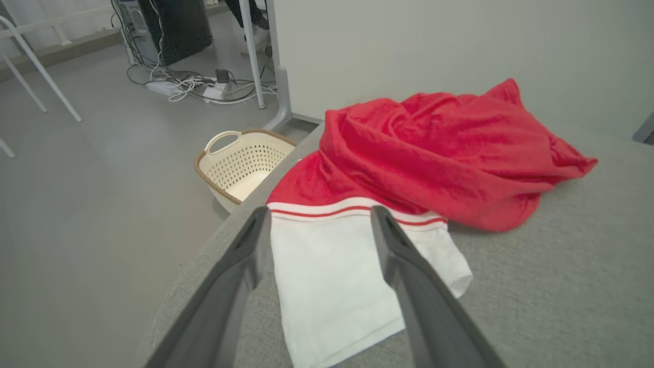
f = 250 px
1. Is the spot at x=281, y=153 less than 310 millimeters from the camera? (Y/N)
N
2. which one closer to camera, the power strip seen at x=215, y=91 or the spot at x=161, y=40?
the power strip seen at x=215, y=91
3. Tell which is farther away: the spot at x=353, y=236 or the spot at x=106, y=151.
the spot at x=106, y=151
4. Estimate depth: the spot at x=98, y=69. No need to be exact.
1543 millimeters
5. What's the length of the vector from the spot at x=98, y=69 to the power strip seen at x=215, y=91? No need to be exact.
1026 millimeters
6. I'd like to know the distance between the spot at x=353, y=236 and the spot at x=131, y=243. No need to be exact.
714 millimeters
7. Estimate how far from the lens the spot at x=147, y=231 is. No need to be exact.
673 millimeters
